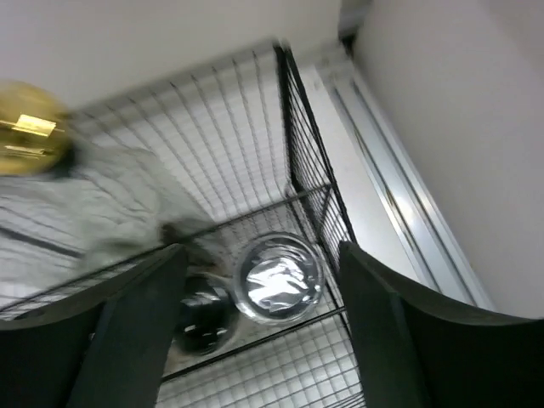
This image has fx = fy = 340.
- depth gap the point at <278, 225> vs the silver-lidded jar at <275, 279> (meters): 0.188
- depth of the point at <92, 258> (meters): 0.212
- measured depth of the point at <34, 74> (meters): 0.386
